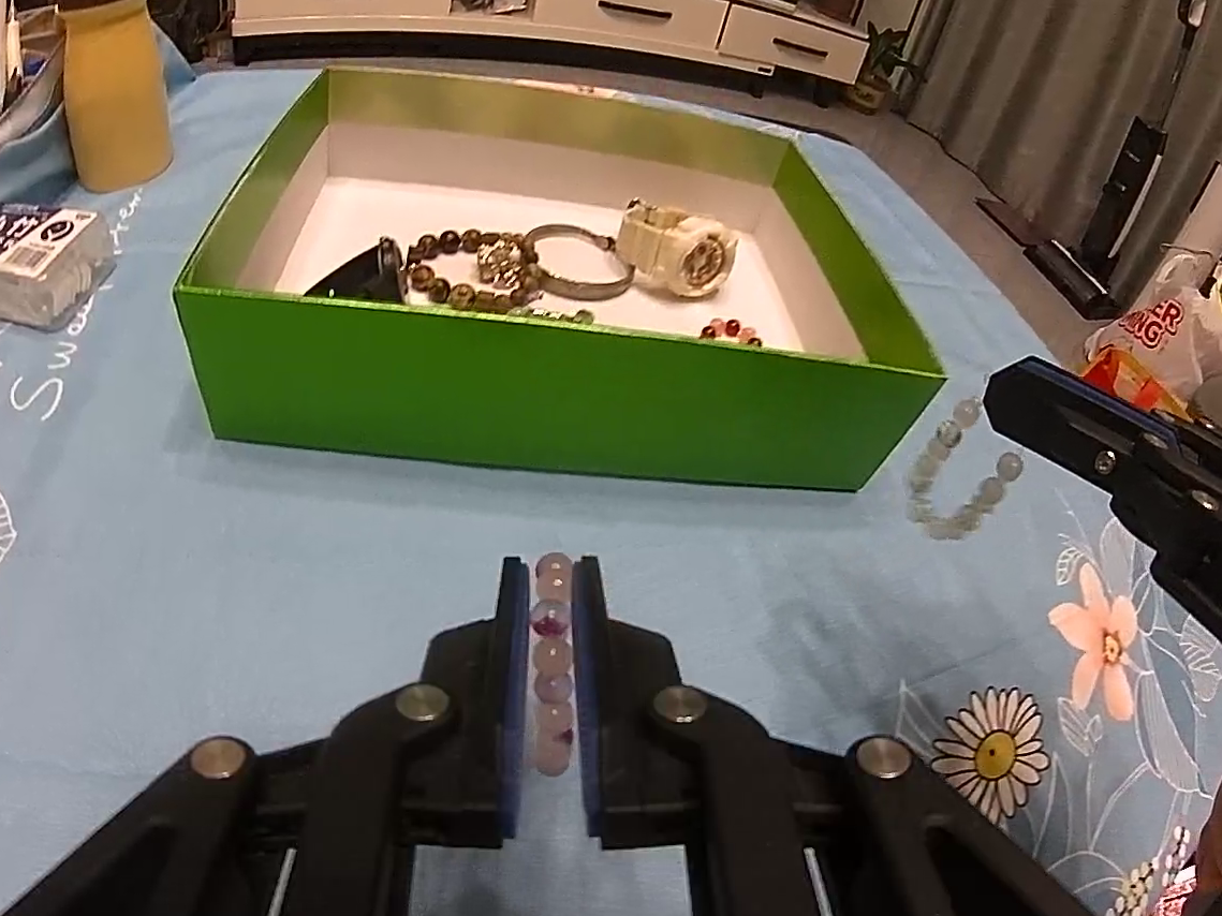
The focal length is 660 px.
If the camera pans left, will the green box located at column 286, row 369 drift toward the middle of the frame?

yes

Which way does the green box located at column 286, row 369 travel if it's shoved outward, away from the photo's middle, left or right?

left

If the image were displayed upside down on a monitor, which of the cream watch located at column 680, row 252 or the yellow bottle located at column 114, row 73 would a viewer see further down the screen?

the yellow bottle

